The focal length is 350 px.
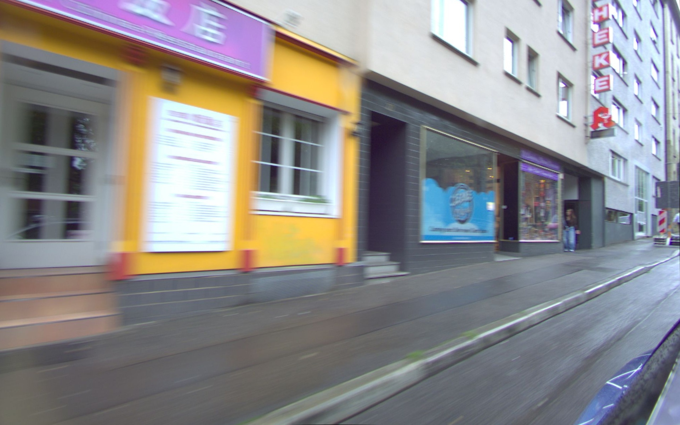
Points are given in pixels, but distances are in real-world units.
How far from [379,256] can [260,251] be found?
2.97m

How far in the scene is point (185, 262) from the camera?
13.8ft

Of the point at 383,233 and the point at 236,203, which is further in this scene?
the point at 383,233

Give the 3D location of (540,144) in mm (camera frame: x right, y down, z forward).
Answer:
(6291, -1889, 10753)

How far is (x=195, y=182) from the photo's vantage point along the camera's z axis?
4297 mm

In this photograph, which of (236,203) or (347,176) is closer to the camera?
(236,203)

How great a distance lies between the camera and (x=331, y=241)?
5.67 m

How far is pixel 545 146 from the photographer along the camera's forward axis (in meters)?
10.9

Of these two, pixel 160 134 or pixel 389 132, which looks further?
pixel 389 132

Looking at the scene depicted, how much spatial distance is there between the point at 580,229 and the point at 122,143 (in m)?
17.5

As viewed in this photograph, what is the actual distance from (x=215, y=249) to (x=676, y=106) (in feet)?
134

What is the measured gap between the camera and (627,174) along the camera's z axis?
1934cm

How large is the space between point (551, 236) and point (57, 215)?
44.3 feet

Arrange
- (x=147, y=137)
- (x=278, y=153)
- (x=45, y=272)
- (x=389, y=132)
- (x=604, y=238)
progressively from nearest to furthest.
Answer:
(x=147, y=137)
(x=45, y=272)
(x=389, y=132)
(x=278, y=153)
(x=604, y=238)

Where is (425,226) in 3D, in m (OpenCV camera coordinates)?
(1.86, 0.36, 7.30)

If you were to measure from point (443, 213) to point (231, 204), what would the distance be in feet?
16.0

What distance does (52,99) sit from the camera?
4.47 m

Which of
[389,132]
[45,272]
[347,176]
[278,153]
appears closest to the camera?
[45,272]

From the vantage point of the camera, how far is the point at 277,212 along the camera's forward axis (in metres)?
5.23

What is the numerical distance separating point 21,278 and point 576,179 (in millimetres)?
18366

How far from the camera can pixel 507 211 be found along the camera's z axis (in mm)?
10714

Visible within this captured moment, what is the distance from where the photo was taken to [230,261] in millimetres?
4589

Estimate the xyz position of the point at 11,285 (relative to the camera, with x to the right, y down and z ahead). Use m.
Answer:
(-3.30, 0.76, 3.58)
